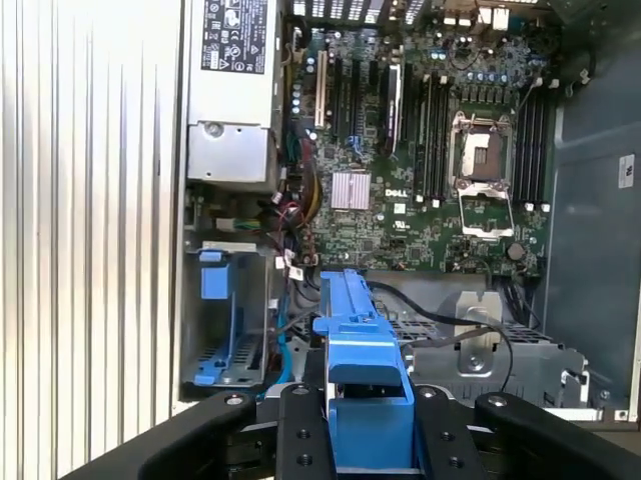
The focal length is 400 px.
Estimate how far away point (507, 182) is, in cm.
48.6
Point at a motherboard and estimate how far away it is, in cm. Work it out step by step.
Pixel: (431, 127)
Edges: (415, 269), (425, 28)
Size in pixels = √((425 − 415)² + (269 − 28)²) = 241 px
Physical size ≈ 29.1 cm
Depth = focal length × physical size ÷ size in pixels = 400 × 29.1 ÷ 241 = 48.3 cm
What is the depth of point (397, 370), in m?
0.107
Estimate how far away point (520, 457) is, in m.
0.102
